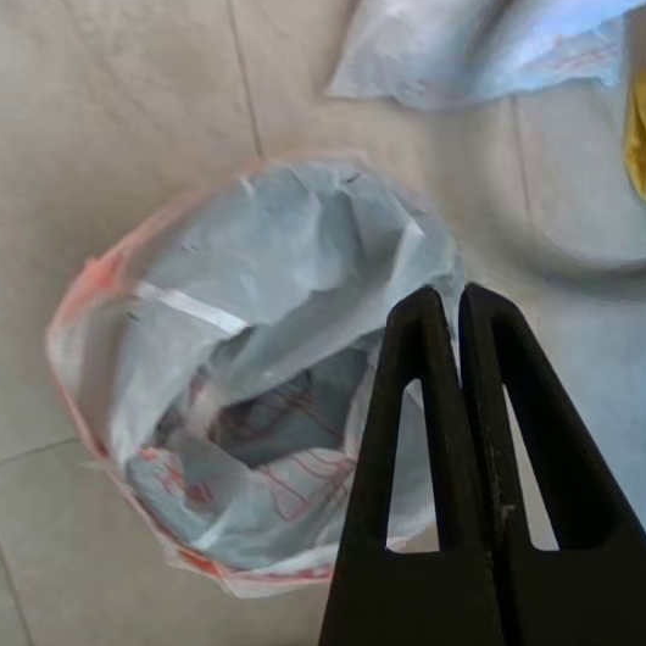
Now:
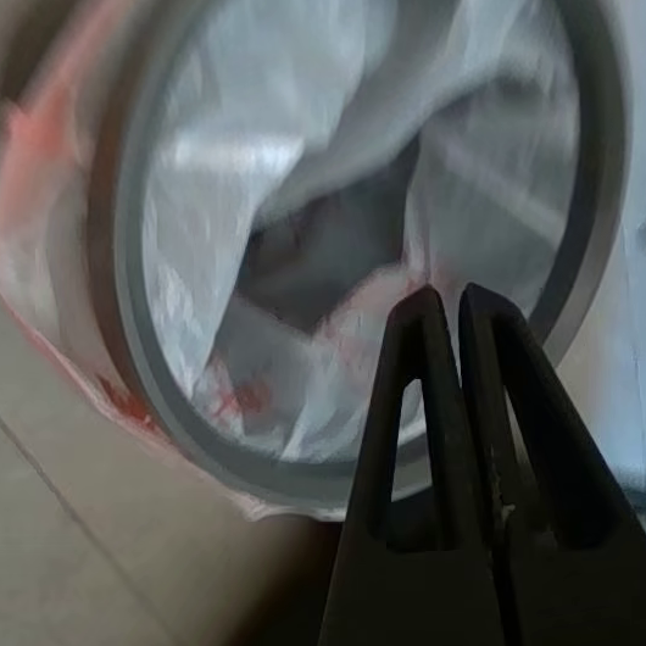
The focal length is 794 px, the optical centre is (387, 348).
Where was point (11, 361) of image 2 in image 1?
[24, 504]
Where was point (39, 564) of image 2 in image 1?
out of view
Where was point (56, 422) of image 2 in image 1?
[43, 564]
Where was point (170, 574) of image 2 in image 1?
out of view
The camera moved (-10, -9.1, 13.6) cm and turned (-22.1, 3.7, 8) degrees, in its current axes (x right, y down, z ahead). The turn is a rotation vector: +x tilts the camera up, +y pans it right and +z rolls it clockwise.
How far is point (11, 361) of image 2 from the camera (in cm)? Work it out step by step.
In image 1: (24, 504)
Lens distortion: small
With the camera's turn undone = (24, 504) rotated by (22.1, -3.7, -8) degrees = (-31, 249)
Shift in y = 249 − 361 = -112 px
Pixels from centre = 249 − 348 = -99 px
Depth = (focal length × move down − pixels from centre × move ahead) ÷ shift = (794 × (-9.1) − (-99) × 13.6) ÷ (-112) = (-7225.4 − (-1346.4)) ÷ (-112) = -5879 ÷ (-112) = 52.5 cm
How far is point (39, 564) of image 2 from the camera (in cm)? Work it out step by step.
In image 1: out of view, so can't triangulate
Depth ≈ 59.8 cm
